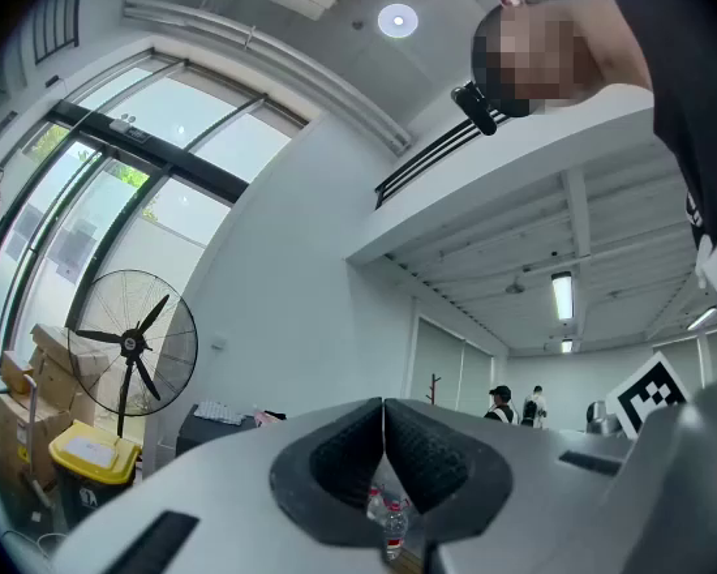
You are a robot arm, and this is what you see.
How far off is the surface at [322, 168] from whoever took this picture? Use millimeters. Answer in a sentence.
From the viewpoint of this photo, the surface at [322, 168] is 2380 mm away.

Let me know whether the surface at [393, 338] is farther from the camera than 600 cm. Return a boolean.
False

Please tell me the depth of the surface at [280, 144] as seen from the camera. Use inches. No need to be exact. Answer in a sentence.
The surface at [280, 144] sits 99 in from the camera.

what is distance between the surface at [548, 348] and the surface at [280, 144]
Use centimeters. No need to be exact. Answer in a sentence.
The surface at [280, 144] lies at a distance from the surface at [548, 348] of about 751 cm.

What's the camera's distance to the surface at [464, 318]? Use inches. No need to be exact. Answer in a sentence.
From the lens, the surface at [464, 318] is about 139 in away.

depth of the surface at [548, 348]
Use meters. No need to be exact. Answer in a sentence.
The surface at [548, 348] has a depth from the camera of 3.82 m.

